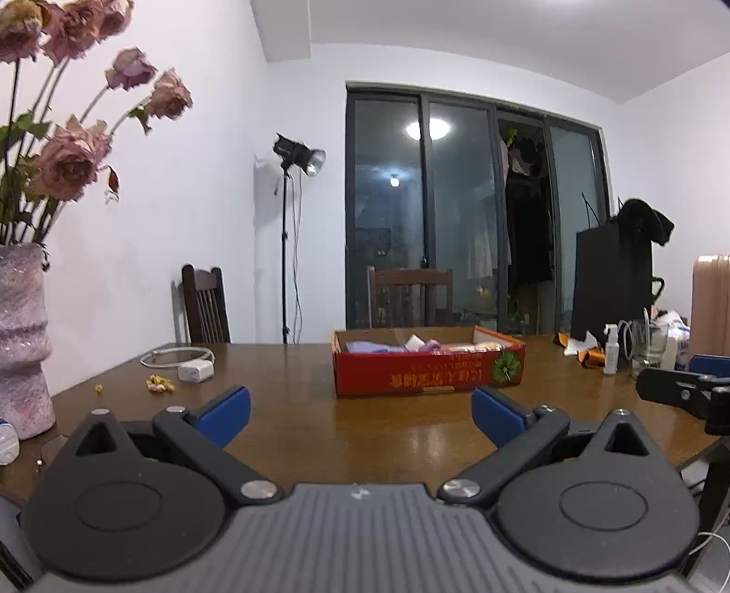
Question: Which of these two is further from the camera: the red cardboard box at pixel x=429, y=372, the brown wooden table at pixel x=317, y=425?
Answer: The red cardboard box.

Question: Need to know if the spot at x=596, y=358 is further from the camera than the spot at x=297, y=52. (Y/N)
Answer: N.

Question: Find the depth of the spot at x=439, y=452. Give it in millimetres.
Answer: Around 337 millimetres.

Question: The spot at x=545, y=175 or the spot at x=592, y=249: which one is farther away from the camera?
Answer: The spot at x=545, y=175.

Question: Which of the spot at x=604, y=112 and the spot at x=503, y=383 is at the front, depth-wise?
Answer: The spot at x=503, y=383.

